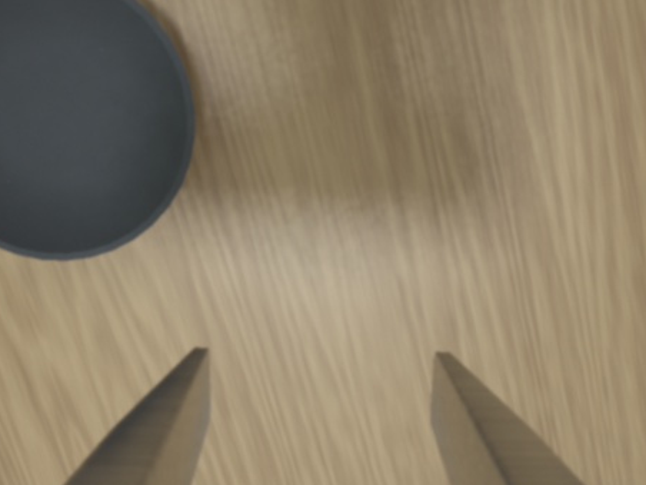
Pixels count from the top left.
<question>Need depth of the bowl at column 46, row 110 from the camera.
A) 4.9 inches
B) 7.5 inches
C) 11.5 inches</question>
<answer>C</answer>
<question>Need depth of point column 369, row 348 from the camera.
A) 38.6 inches
B) 12.6 inches
C) 22.0 inches
D) 67.8 inches</question>
<answer>B</answer>
<question>Need depth of point column 560, row 348 from the camera.
A) 12.6 inches
B) 26.1 inches
C) 6.1 inches
D) 2.9 inches</question>
<answer>A</answer>
<question>Need depth of point column 283, row 275 from the camera.
A) 21.5 inches
B) 12.3 inches
C) 7.0 inches</question>
<answer>B</answer>
<question>Need depth of point column 75, row 411 from the camera.
A) 8.3 inches
B) 12.8 inches</question>
<answer>B</answer>
